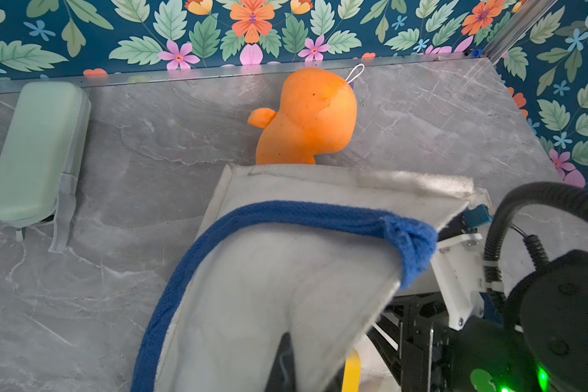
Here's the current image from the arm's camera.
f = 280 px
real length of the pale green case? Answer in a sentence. The true length of the pale green case, not its pixel size, is 18.9cm.
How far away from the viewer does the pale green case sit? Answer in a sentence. The image puts the pale green case at a depth of 32.5cm.
